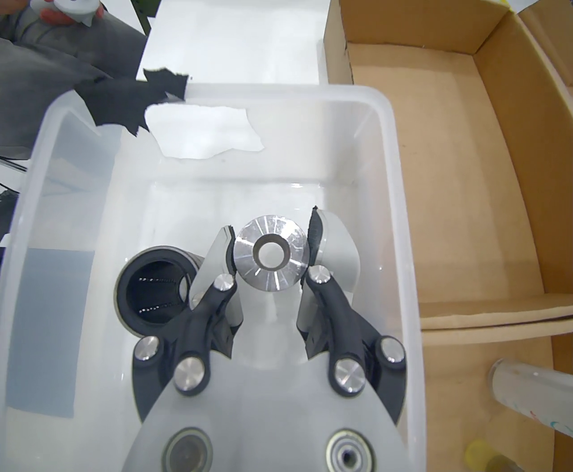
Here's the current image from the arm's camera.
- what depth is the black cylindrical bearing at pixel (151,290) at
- I'd say 13.4 cm.
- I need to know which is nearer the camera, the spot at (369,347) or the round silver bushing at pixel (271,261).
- the spot at (369,347)
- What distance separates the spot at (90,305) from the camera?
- About 17.7 cm.
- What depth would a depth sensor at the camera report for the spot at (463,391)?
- Depth: 16.4 cm.
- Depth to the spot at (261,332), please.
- About 17.7 cm.
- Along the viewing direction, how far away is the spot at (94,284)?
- It's 18.1 cm away.
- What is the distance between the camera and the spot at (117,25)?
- Depth: 35.9 cm.
